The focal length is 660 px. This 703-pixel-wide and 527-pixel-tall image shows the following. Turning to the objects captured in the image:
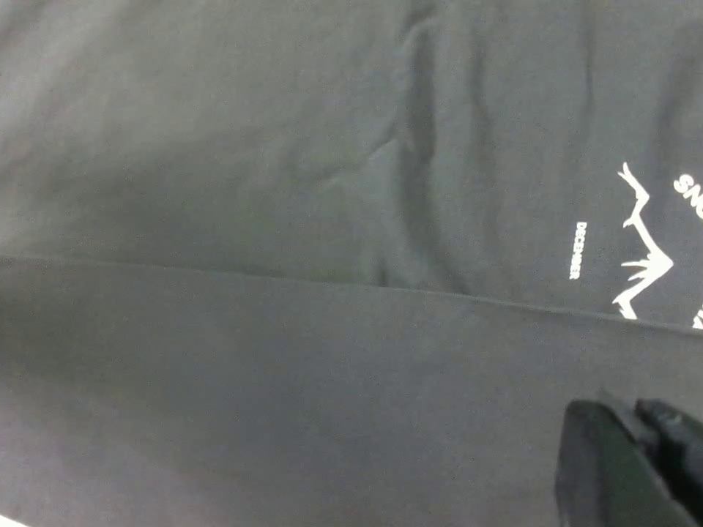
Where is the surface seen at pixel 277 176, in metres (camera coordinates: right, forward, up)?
(-0.039, 0.356, 0.047)

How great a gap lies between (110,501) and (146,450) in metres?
0.03

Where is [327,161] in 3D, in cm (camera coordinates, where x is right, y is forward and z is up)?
(-1.3, 35.4, 5.4)

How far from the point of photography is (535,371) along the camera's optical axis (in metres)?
0.31

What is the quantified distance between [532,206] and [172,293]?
0.19 m

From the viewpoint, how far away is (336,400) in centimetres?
32.5

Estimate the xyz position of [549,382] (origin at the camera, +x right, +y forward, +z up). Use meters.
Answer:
(0.094, 0.312, -0.057)

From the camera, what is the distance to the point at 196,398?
0.34 metres

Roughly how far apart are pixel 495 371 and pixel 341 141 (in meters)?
0.14

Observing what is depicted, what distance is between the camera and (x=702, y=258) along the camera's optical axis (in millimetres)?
317

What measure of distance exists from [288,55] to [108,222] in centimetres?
13.4

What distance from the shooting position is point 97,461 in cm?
33.6

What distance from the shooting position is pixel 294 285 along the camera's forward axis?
341 mm

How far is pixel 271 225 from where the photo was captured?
35.0 cm

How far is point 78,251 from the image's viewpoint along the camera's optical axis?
1.195ft

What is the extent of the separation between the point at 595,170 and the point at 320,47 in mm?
162

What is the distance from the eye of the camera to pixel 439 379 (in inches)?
12.59

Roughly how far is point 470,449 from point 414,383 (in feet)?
0.13
